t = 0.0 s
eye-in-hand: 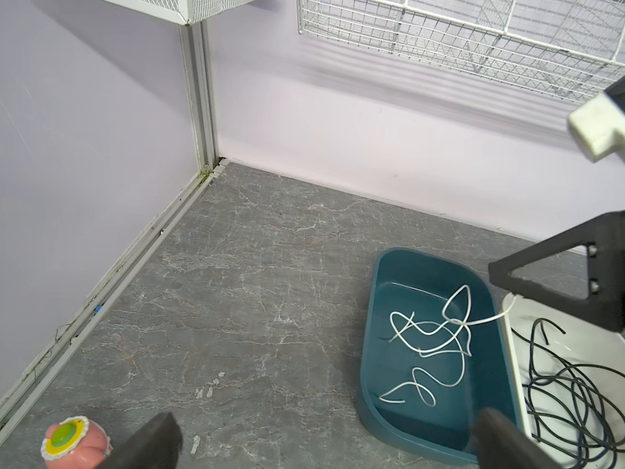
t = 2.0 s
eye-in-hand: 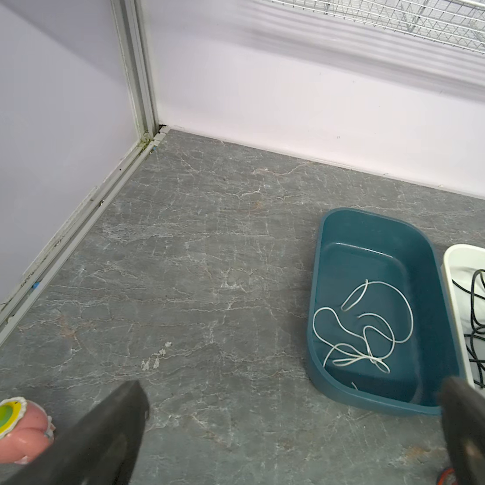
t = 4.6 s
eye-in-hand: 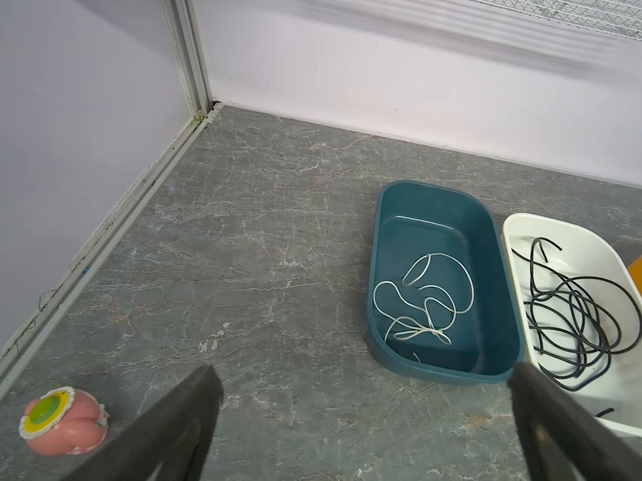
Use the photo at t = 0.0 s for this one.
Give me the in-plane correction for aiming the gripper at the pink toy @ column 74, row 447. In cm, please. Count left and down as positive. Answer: [+19.4, +14.2]
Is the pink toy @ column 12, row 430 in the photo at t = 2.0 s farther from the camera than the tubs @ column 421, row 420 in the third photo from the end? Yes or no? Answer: No
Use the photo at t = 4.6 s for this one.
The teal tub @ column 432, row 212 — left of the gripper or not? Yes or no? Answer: No
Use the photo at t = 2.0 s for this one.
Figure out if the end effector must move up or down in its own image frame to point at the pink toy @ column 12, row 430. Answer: down
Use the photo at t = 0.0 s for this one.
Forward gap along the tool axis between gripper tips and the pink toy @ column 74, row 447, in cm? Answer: 9.0
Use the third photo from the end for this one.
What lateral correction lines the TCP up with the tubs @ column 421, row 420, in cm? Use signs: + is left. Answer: -11.8
